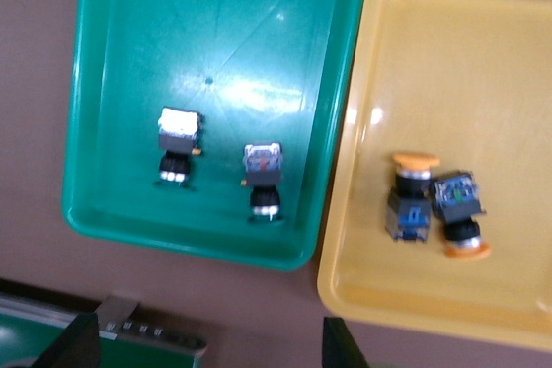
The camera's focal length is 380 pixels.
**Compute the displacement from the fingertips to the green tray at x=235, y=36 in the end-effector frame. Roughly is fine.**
You'd move 0.01 metres right, 0.18 metres up and 0.22 metres forward.

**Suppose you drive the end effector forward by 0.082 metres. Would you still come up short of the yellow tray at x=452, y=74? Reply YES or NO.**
YES

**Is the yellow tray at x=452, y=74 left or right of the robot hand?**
Right!

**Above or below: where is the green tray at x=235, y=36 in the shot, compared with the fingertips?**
The green tray at x=235, y=36 appears above the fingertips in the shot.

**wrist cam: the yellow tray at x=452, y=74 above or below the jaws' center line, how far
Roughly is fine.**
You need 0.14 metres up.

